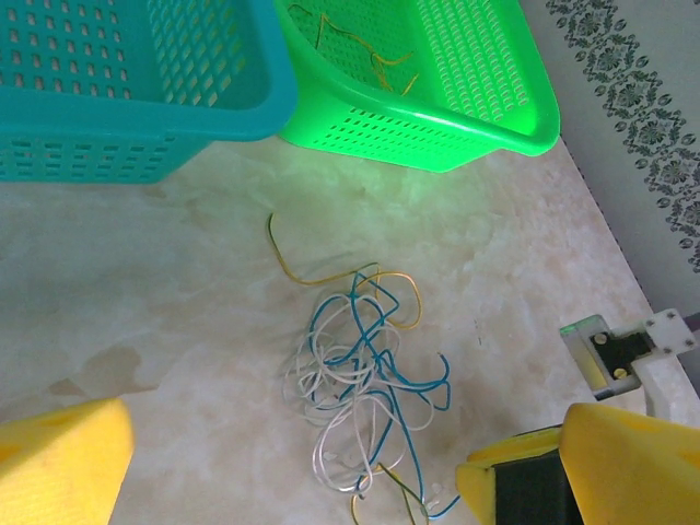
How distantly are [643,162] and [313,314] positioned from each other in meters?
0.55

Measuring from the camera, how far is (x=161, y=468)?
0.668 feet

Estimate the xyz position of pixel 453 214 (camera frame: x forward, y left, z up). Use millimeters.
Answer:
(391, -101, 46)

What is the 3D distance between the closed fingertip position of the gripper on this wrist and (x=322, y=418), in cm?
17.1

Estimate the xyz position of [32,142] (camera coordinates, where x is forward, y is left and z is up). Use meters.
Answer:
(0.167, 0.122, 0.049)

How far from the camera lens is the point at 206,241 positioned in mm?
258

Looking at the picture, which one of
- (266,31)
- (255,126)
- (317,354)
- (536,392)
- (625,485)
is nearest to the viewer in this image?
(625,485)

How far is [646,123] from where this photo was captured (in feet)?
1.86

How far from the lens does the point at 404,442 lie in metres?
0.28

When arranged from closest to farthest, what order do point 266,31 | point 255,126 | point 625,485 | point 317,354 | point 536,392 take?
point 625,485 < point 255,126 < point 266,31 < point 317,354 < point 536,392

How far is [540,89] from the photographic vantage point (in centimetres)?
36.2

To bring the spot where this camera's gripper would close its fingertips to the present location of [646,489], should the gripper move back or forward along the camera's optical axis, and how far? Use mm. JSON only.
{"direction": "back", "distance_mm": 24}

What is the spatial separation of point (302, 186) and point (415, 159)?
0.10 metres

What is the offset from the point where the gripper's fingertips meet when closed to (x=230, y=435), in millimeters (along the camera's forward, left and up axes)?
(131, 60, -55)

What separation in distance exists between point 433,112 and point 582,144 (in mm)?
487

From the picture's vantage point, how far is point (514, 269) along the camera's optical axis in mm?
410

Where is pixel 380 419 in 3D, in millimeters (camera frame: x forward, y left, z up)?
(275, -24, -98)

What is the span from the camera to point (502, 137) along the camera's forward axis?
0.29 metres

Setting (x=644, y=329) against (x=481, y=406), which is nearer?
(x=644, y=329)

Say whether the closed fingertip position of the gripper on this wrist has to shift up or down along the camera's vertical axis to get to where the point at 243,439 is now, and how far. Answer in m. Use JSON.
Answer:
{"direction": "down", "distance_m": 0.058}

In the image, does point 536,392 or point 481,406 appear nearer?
point 481,406

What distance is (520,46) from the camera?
378mm

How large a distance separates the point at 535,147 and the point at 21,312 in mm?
334

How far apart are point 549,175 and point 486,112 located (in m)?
0.17

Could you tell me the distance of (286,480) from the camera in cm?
23.1

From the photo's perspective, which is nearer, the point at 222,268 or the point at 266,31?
the point at 266,31

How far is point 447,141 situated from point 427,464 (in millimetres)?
228
